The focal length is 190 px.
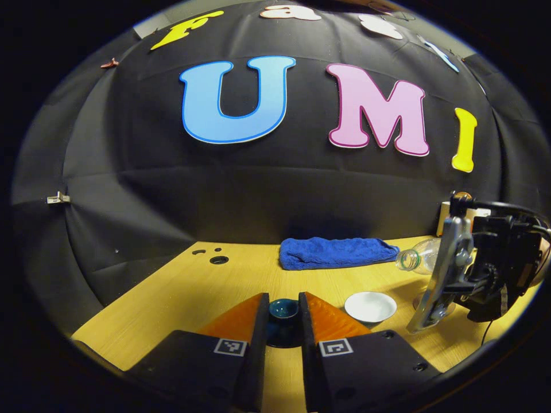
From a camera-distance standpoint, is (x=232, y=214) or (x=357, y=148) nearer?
(x=357, y=148)

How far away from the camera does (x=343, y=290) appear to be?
325 mm

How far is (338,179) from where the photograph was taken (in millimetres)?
489

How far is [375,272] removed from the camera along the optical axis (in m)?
0.38

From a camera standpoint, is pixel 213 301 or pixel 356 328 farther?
pixel 213 301

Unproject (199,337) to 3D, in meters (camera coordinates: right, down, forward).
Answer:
(-0.039, 0.075, 0.064)

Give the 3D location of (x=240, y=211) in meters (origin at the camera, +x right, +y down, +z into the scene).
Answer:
(-0.107, 0.017, 0.548)

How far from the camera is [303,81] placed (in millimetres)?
386

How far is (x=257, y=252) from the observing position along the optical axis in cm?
55.2

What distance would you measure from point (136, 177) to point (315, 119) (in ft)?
1.91

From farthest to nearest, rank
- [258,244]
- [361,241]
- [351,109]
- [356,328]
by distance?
[258,244]
[361,241]
[351,109]
[356,328]

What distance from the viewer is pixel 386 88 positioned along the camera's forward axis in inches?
14.44

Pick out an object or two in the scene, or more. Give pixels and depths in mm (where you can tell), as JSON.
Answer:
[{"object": "table", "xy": [233, 276], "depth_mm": 401}, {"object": "blue cloth", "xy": [337, 252], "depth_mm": 487}, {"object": "bottle", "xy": [419, 258]}, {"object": "small dark lid", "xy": [283, 310], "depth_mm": 116}]

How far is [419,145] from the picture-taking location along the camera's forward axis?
0.42m

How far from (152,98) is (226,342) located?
0.65 meters

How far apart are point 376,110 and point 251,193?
461 mm

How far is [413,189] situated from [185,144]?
72.0cm

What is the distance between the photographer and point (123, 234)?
50.1cm
